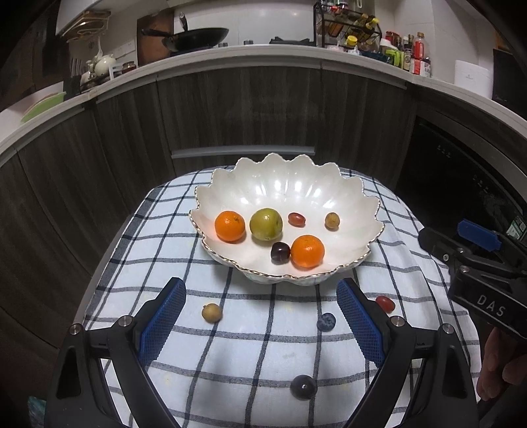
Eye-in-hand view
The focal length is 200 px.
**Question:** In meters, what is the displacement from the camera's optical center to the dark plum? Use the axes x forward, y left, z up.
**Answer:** (0.265, -0.025, -0.037)

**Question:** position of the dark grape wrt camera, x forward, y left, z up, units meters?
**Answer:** (0.141, -0.039, -0.153)

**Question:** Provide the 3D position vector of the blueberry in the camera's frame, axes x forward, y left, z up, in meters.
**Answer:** (0.202, -0.074, -0.110)

